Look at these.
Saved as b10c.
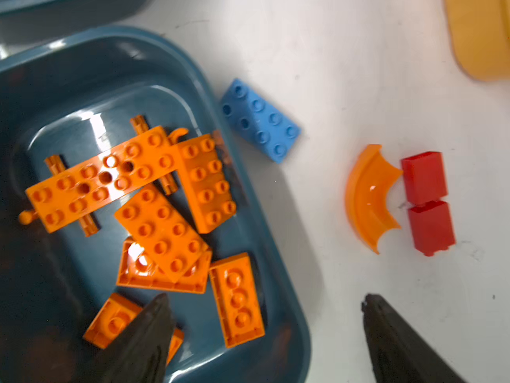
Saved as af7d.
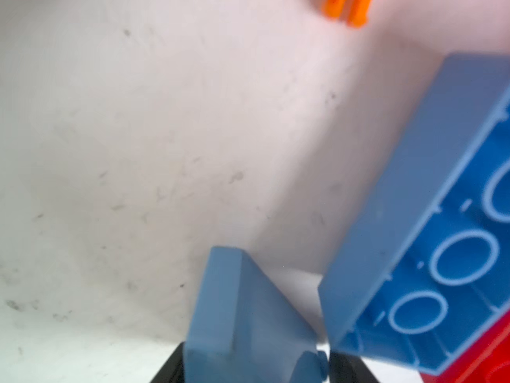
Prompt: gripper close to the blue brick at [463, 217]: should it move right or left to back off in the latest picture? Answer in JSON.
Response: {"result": "left"}

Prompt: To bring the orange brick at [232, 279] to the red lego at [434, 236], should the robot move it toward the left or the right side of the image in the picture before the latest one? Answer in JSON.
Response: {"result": "right"}

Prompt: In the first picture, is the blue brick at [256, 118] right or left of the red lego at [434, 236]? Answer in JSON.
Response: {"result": "left"}

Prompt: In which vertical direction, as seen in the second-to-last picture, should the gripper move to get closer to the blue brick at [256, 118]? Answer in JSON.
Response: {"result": "up"}

